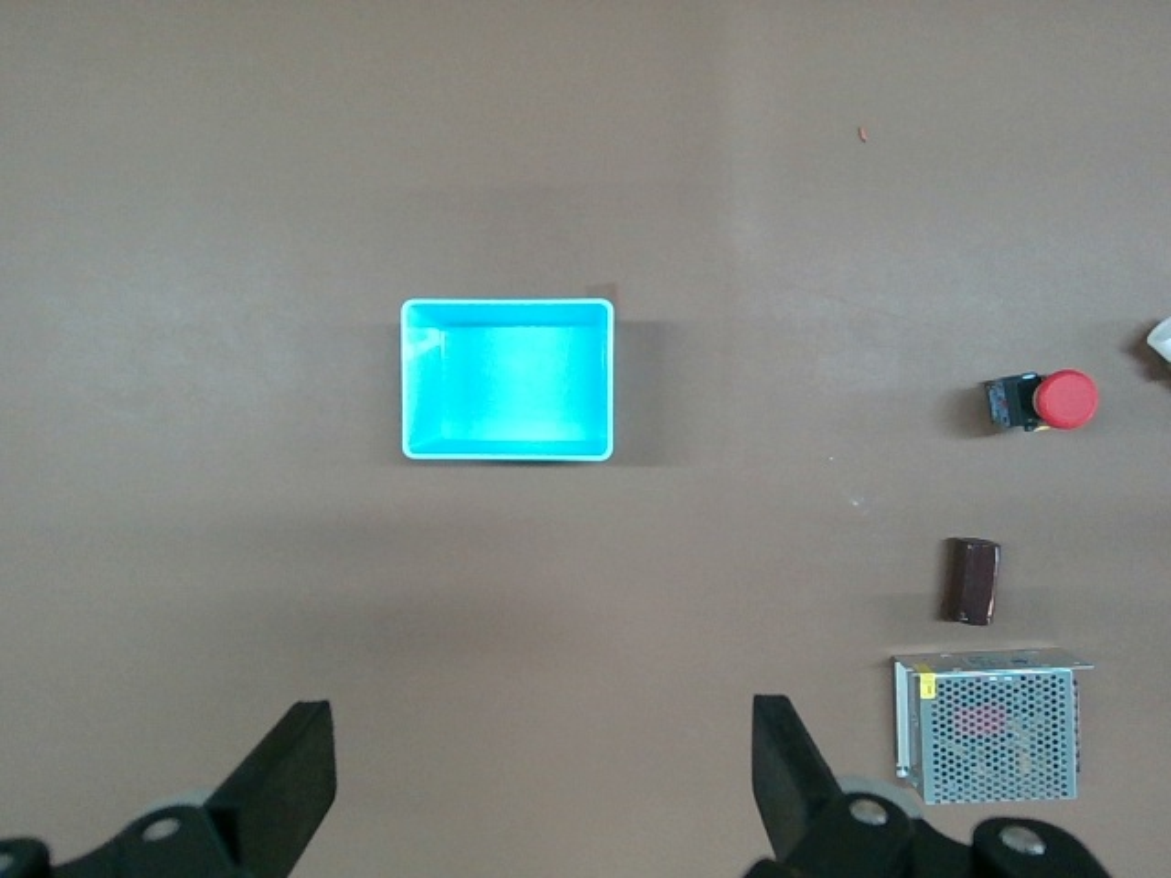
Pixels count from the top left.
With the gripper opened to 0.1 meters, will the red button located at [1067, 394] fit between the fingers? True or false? true
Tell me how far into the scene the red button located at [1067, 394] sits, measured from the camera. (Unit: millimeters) 462
